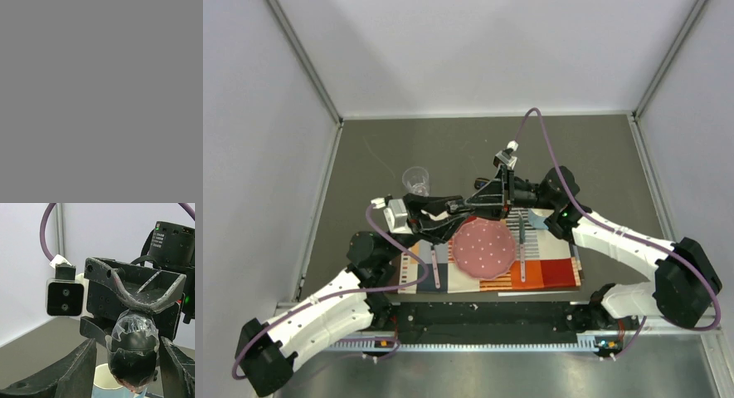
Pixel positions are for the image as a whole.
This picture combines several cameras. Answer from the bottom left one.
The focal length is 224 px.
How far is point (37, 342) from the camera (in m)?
0.787
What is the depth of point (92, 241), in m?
0.881
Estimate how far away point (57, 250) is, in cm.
93.8
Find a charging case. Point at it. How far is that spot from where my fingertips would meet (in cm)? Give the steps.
Where the fingertips would meet: pixel (126, 343), depth ≈ 14.9 cm
Charging case: pixel (134, 345), depth ≈ 10.9 cm
Ahead = object depth - fingertip depth = 10.9 - 14.9 = -4.0 cm
Right of the fingertips ≈ 0.3 cm
Down from the fingertips ≈ -0.4 cm
Distance = √(ahead² + right² + down²) = √((-4.0)² + 0.3² + (-0.4)²) = 4.0 cm
